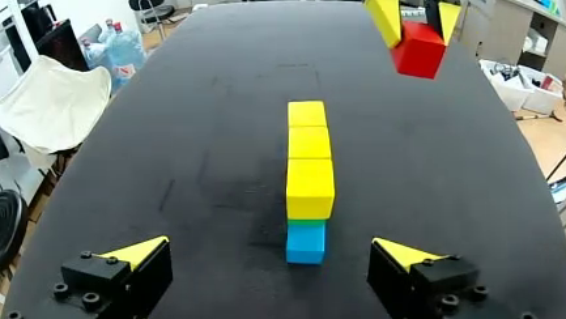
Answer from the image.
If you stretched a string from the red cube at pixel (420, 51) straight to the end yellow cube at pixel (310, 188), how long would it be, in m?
0.118
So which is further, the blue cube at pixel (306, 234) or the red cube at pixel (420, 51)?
blue cube
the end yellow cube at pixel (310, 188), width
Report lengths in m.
0.030
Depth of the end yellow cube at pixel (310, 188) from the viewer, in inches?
6.8
